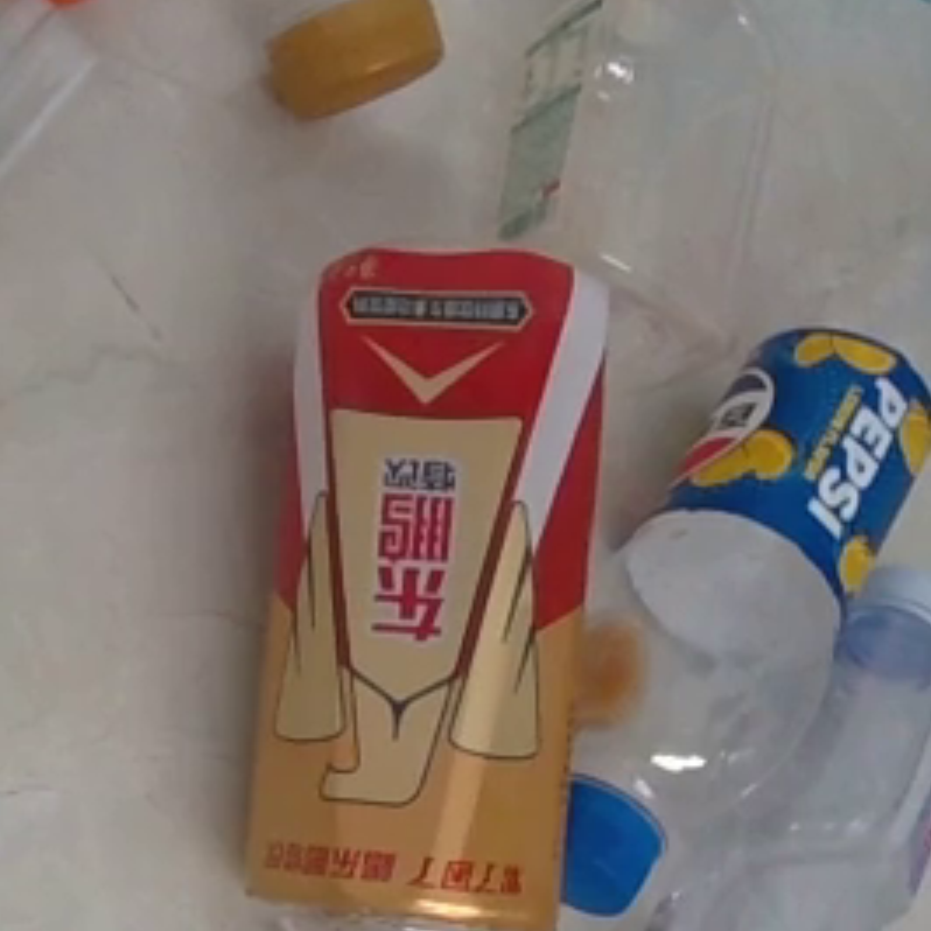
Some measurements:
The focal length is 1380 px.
What is the depth value of the blue-capped bottle at x=719, y=607 in cm?
=> ~33.2 centimetres
What width must the gripper clear to close on the blue-capped bottle at x=719, y=607 in cm?
=> ~5.2 centimetres
